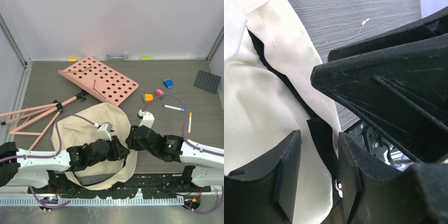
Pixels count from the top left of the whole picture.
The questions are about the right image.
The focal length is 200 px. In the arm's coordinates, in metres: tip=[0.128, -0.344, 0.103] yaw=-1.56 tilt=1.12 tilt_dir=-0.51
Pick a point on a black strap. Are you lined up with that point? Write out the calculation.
Black strap: at (322, 135)
Where the gripper would land if lowered straight down: (317, 137)
Error right in the picture ≈ 0.020 m
Error up in the picture ≈ -0.001 m
Picture right, in the arm's axes = (cos(yaw), sin(yaw)) = (cos(-1.56), sin(-1.56)) = (0.011, -1.000)
Picture up, in the arm's axes = (-sin(yaw), cos(yaw)) = (1.000, 0.011)
Move = error right × picture right + error up × picture up = 0.020 × (0.011, -1.000) + (-0.001) × (1.000, 0.011) = (-0.001, -0.020) m
Goal = tip + move = (0.128, -0.344) + (-0.001, -0.020) = (0.127, -0.364) m
Length of the move = √((-0.001)² + (-0.020)²) = 0.02002 m
Lined up (within 0.02 m)? 0.02002 ≥ 0.02, so no
